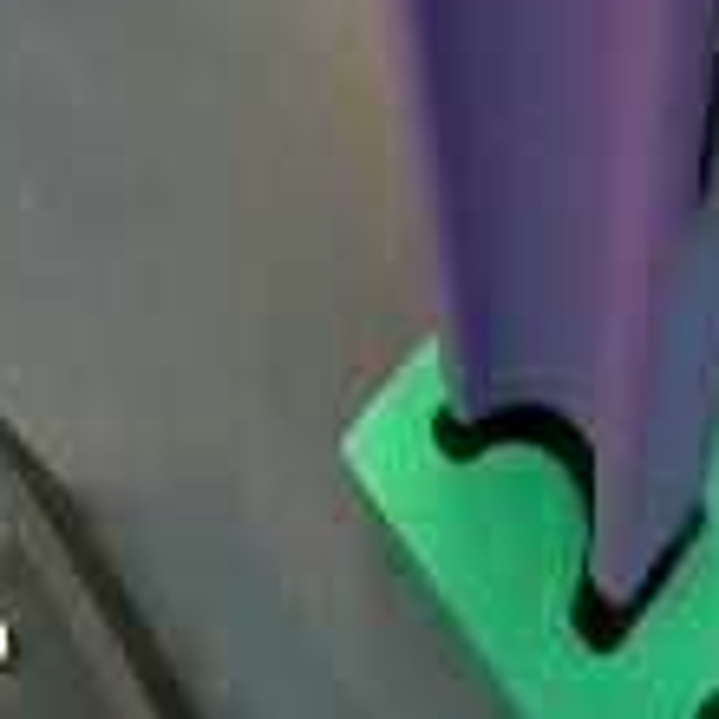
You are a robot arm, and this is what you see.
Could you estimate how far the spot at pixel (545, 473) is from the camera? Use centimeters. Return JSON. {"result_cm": 25.1}
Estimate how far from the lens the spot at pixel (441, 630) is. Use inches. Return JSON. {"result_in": 11.6}
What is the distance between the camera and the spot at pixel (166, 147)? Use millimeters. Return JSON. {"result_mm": 364}
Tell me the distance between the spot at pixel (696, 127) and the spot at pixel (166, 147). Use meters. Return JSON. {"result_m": 0.275}
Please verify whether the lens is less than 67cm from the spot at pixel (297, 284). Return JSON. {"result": true}
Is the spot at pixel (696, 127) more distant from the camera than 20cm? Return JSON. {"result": false}
